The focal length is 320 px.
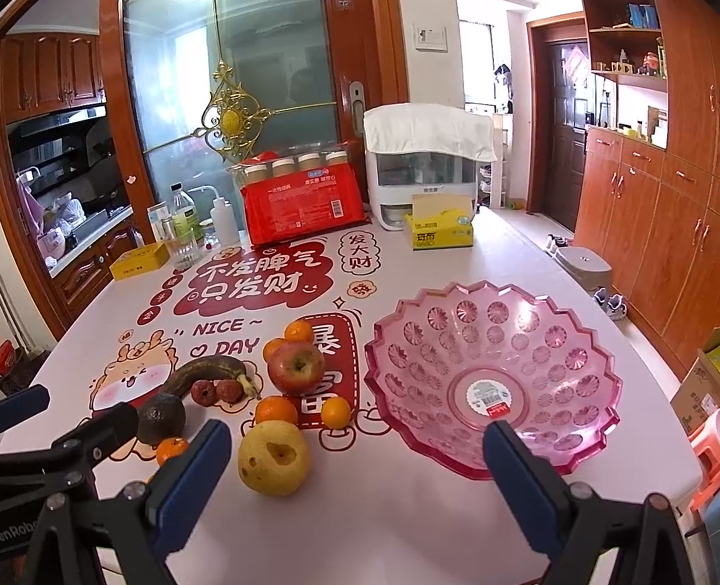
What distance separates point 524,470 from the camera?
7.5 cm

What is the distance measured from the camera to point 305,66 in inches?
27.73

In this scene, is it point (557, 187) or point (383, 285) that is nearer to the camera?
point (383, 285)

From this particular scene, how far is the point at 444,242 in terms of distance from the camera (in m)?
0.65

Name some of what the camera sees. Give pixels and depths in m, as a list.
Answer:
- dark banana [207, 372]: 0.375 m
- avocado [161, 418]: 0.289 m
- red apple [297, 368]: 0.338 m
- yellow pear [275, 457]: 0.245 m
- empty pink plastic fruit bowl [492, 377]: 0.352 m

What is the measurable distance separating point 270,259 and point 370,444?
0.50 meters

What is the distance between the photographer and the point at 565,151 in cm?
242.7

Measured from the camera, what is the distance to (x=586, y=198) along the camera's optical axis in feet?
5.73

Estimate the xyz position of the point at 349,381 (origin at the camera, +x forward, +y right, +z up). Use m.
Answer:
(0.375, -0.013, -0.106)

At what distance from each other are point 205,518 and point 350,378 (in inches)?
9.27

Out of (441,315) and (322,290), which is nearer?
(441,315)

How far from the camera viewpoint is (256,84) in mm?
716

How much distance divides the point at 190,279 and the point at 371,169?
19.04 inches

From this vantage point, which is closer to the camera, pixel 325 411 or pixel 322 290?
pixel 325 411

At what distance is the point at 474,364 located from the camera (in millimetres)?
373

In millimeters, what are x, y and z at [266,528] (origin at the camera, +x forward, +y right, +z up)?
(223, -86, -211)

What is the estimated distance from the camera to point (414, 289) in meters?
0.54

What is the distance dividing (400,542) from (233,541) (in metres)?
0.15
